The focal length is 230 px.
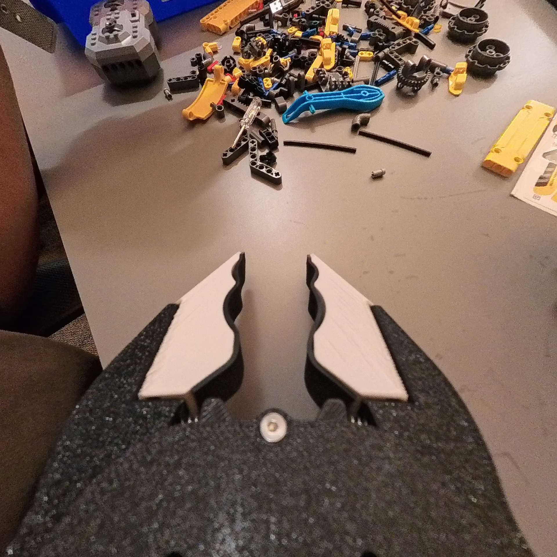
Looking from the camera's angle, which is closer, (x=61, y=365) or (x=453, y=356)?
(x=453, y=356)

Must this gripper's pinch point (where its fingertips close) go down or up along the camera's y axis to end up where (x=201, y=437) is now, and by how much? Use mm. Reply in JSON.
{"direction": "down", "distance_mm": 48}

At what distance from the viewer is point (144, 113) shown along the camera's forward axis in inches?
9.02

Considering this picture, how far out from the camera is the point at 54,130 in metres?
0.226

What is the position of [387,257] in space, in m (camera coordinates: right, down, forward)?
(0.077, -0.015, 0.165)

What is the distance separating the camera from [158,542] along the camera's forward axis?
0.038 m

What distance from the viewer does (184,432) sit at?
2.00 inches

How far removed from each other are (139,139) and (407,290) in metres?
0.263

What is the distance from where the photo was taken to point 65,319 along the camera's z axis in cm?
23.1

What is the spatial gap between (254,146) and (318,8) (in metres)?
0.206

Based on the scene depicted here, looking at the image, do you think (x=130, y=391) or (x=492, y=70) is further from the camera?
(x=492, y=70)

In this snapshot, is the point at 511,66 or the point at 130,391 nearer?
the point at 130,391

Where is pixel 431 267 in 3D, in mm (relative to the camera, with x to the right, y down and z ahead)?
(106, -8, 161)

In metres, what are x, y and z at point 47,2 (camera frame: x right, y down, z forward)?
(-0.228, -0.273, 0.231)

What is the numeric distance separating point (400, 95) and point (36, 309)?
1.332 feet

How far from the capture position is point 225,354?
0.073 m

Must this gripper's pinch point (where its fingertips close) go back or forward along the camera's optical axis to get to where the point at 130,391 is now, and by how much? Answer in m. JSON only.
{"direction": "back", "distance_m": 0.090}

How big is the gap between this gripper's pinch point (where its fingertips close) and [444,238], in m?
0.121

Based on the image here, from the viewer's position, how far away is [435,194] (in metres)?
0.182

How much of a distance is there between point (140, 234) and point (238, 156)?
0.104 m

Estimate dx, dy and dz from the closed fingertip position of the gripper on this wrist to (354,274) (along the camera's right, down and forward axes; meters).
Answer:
(0.053, 0.011, 0.009)

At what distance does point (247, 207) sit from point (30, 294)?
0.744 feet

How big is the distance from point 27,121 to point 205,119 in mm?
179

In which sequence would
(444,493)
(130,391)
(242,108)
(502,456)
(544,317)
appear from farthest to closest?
1. (242,108)
2. (544,317)
3. (502,456)
4. (130,391)
5. (444,493)

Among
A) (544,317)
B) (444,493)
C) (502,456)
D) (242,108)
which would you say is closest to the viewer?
(444,493)

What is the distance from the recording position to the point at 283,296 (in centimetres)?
15.9

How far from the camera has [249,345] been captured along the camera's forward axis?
149mm
